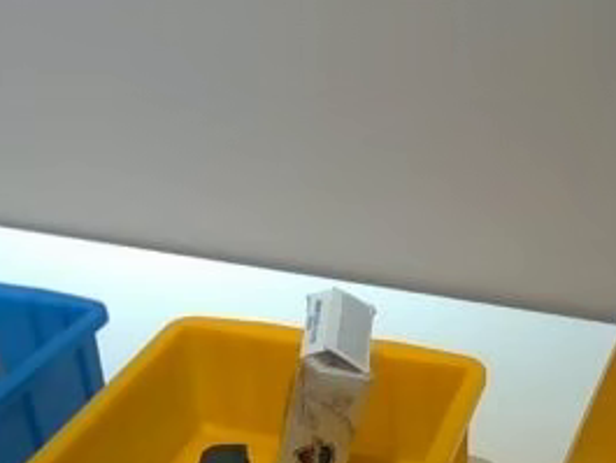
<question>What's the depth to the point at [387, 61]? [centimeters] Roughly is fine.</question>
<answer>Looks like 62 cm.</answer>
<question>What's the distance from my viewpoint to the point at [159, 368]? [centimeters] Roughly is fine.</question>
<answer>About 49 cm from the camera.</answer>
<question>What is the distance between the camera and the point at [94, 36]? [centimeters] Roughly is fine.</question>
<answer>69 cm from the camera.</answer>
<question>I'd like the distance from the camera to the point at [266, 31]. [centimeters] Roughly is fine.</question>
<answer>Depth: 64 cm.</answer>
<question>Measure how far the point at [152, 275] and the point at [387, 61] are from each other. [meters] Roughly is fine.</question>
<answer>My estimate is 0.25 m.</answer>
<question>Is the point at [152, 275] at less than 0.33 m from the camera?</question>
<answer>no</answer>
